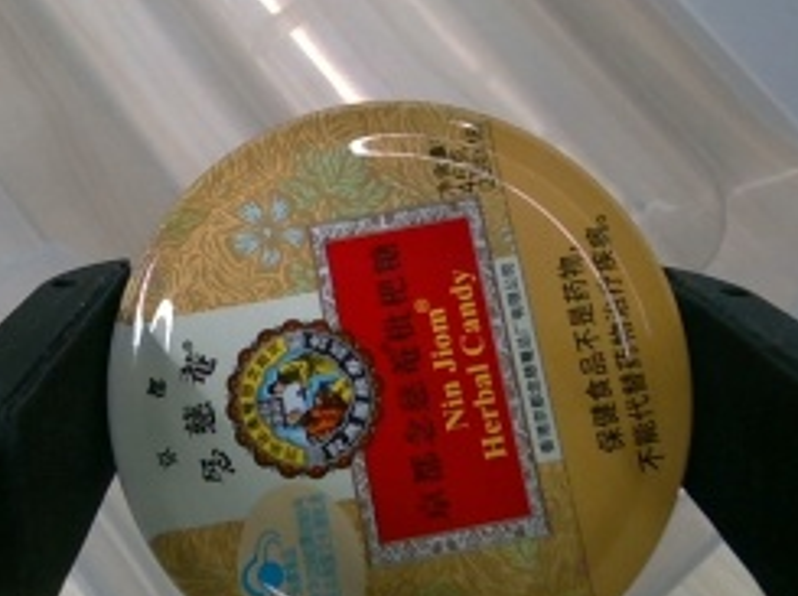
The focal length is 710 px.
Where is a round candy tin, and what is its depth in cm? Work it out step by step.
Location: (399, 372)
Edge pixels: (112, 371), (685, 371)
Size in pixels = 685 - 112 = 573 px
Real size ≈ 6.6 cm
Depth = focal length · real size / size in pixels = 710 · 6.6 / 573 = 8.2 cm
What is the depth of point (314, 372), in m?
0.080
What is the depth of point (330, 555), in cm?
7.8
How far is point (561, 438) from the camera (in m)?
0.079
